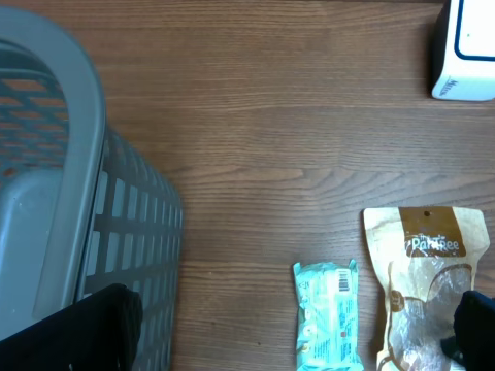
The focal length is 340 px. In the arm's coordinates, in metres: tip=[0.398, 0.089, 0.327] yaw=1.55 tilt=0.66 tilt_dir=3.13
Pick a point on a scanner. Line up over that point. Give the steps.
Scanner: pixel (480, 46)
Where the gripper would land: (296, 266)
Gap right in the picture ≈ 0.216 m
Gap up in the picture ≈ 0.256 m
Picture right, in the arm's axes = (cos(yaw), sin(yaw)) = (cos(1.55), sin(1.55)) = (0.021, 1.000)
Picture up, in the arm's axes = (-sin(yaw), cos(yaw)) = (-1.000, 0.021)
Move = gap right · picture right + gap up · picture up = 0.216 · (0.021, 1.000) + 0.256 · (-1.000, 0.021) = (-0.251, 0.221) m
Goal = tip + move = (0.398, 0.089) + (-0.251, 0.221) = (0.147, 0.310) m
Distance to move = √((-0.251)² + 0.221²) = 0.334 m
Lined up to begin with (within 0.02 m)? 0.334 ≥ 0.02, so no
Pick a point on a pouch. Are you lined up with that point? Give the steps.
Pouch: pixel (429, 278)
Where the gripper would land: (296, 266)
Gap right in the picture ≈ 0.152 m
Gap up in the picture ≈ -0.012 m
Picture right, in the arm's axes = (cos(yaw), sin(yaw)) = (cos(1.55), sin(1.55)) = (0.021, 1.000)
Picture up, in the arm's axes = (-sin(yaw), cos(yaw)) = (-1.000, 0.021)
Move = gap right · picture right + gap up · picture up = 0.152 · (0.021, 1.000) + (-0.012) · (-1.000, 0.021) = (0.015, 0.152) m
Goal = tip + move = (0.398, 0.089) + (0.015, 0.152) = (0.413, 0.241) m
Distance to move = √(0.015² + 0.152²) = 0.153 m
Lined up (within 0.02 m)? 0.153 ≥ 0.02, so no
